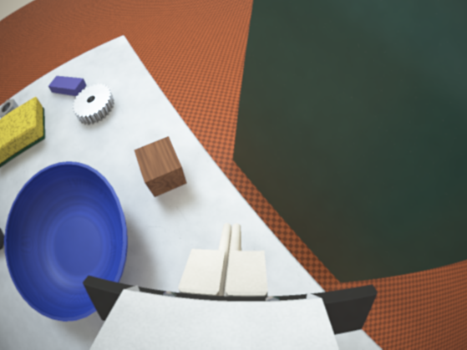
The approach depth from the fingertips to the gear is about 13.1 cm.
With respect to the fingers, the bowl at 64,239 is located on the left.
In the wrist camera frame, the gripper points at the block at 159,166 by going up.
Relative to the end effector, the block at 67,85 falls on the left.
Only counting the approach direction, the nut at 7,106 is forward of the fingertip plane by 12.6 cm.
